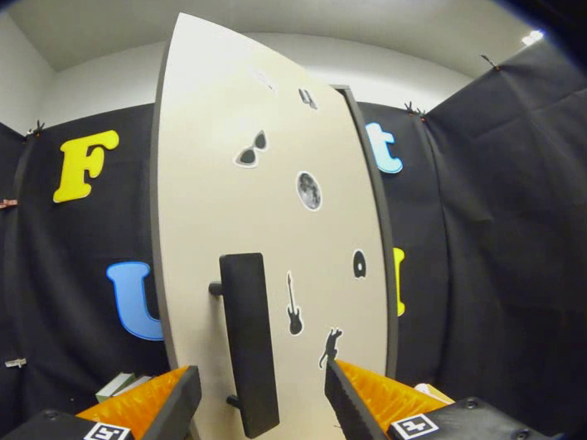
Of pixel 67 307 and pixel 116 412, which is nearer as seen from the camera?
pixel 116 412

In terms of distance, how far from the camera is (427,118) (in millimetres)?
1225

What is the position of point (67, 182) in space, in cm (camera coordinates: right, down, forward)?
(-78.6, -18.9, 71.6)

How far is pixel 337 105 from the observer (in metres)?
0.448

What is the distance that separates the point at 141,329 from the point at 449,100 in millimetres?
1631

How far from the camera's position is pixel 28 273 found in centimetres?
59.3

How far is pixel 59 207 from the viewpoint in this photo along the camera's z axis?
2.247ft

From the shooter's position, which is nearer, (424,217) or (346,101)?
(346,101)

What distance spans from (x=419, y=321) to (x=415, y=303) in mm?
99

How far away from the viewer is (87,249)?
680 mm

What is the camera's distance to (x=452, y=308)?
1.058m

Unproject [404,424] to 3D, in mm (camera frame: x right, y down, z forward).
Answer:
(42, 77, 61)

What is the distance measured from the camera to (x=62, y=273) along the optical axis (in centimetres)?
63.1

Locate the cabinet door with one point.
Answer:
(252,194)

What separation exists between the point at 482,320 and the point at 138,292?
133.5cm

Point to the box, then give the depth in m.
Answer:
[118, 384], 0.411 m

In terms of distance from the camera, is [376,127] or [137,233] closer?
[137,233]

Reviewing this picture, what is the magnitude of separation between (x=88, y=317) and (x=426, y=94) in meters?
2.044

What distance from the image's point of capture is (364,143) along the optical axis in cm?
46.6
